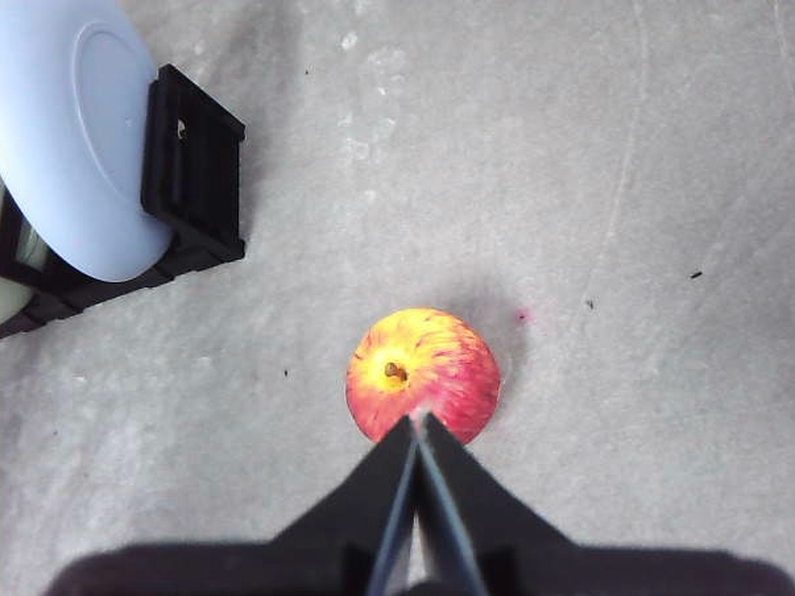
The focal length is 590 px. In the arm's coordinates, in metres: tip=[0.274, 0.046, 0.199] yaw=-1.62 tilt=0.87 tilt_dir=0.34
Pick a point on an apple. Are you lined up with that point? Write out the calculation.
Apple: at (419, 361)
Where the gripper would land, going straight down: (576, 512)
Gap right in the image ≈ -0.054 m
Gap up in the image ≈ 0.062 m
Image right, in the arm's axes = (cos(yaw), sin(yaw)) = (cos(-1.62), sin(-1.62)) = (-0.049, -0.999)
Image up, in the arm's axes = (-sin(yaw), cos(yaw)) = (0.999, -0.049)
Move = gap right * image right + gap up * image up = -0.054 * (-0.049, -0.999) + 0.062 * (0.999, -0.049) = (0.065, 0.051) m
New position = tip + move = (0.274, 0.046) + (0.065, 0.051) = (0.339, 0.097) m
Distance to move = sqrt(0.065^2 + 0.051^2) = 0.083 m
Lined up (within 0.02 m)? 0.083 >= 0.02, so no
